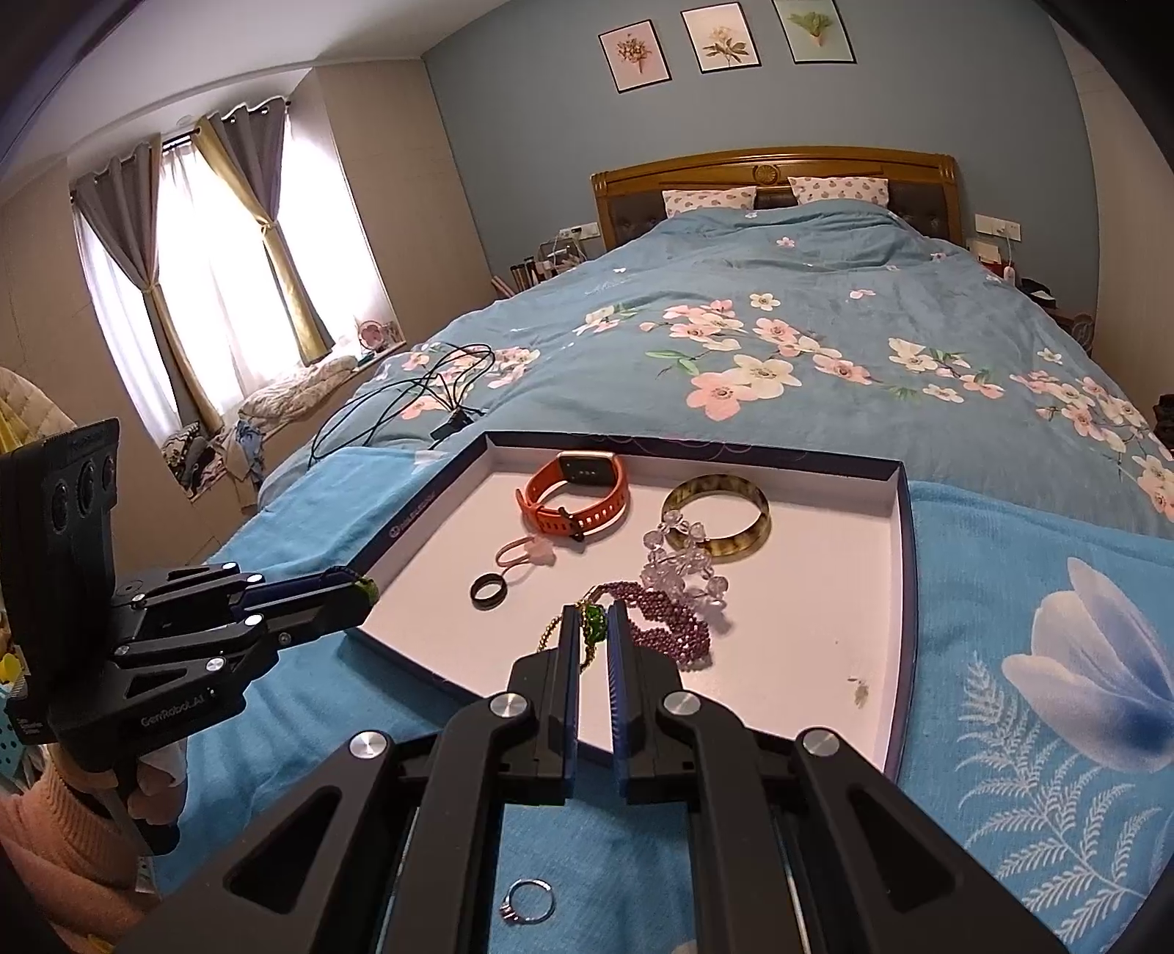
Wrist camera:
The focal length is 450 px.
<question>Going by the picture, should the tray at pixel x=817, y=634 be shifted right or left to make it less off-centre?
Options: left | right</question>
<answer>left</answer>
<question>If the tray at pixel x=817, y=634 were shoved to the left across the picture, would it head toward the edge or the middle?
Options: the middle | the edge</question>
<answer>the middle</answer>
